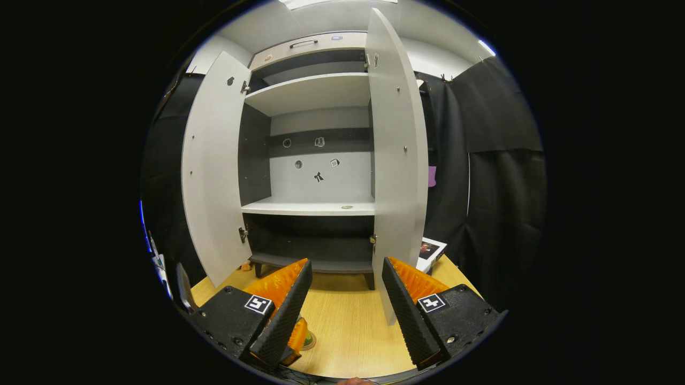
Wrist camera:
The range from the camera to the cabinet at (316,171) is 27 inches.
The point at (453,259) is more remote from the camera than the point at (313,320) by 28 inches.
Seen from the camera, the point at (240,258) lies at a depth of 19 inches.
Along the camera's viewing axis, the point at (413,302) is 3 inches out.
